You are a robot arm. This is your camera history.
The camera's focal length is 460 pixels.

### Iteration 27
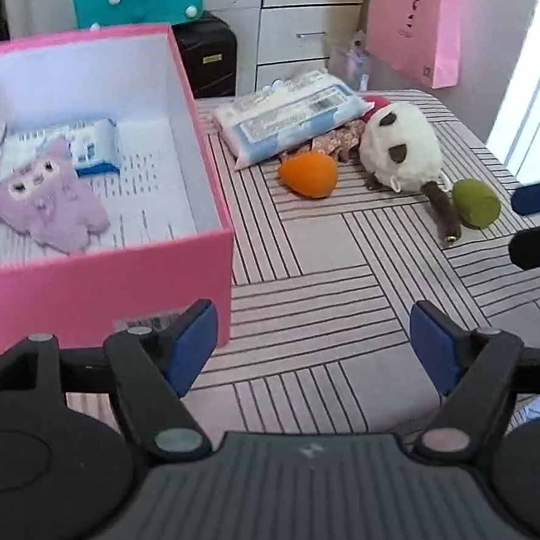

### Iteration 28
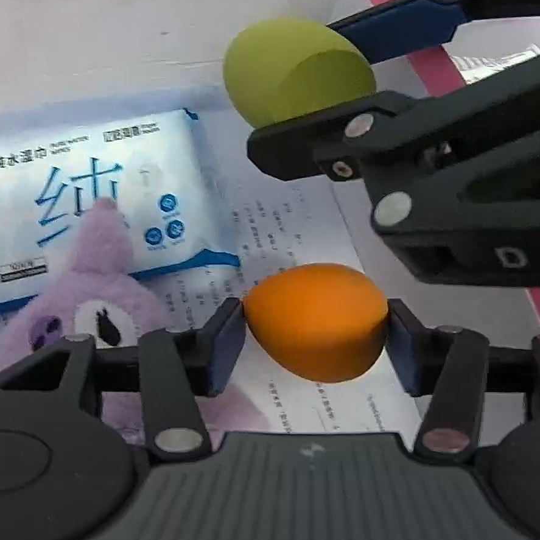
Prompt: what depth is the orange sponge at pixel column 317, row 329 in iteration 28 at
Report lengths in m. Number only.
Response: 0.130


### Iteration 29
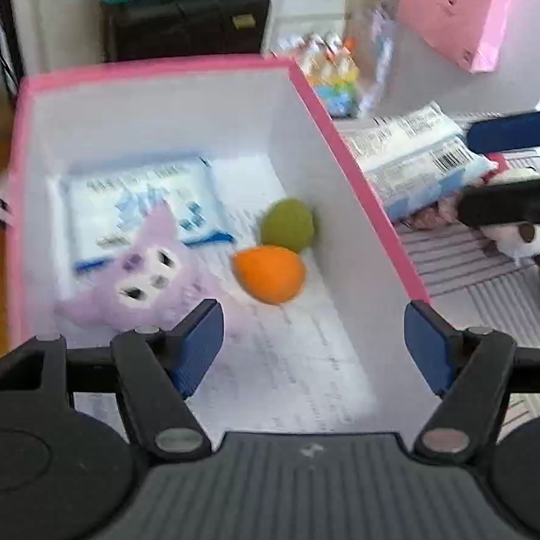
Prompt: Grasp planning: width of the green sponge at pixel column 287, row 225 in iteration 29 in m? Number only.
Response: 0.042

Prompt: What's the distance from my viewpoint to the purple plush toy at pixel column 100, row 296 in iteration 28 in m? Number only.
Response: 0.143

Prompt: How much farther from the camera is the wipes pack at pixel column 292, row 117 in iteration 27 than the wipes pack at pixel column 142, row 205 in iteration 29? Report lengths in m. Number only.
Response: 0.098

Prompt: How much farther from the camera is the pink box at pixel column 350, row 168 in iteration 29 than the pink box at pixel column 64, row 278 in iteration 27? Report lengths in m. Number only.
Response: 0.096

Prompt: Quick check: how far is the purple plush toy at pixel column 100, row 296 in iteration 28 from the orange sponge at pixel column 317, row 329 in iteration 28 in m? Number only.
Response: 0.075

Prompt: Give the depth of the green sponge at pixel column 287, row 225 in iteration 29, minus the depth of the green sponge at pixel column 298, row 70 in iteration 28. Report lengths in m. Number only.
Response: 0.208

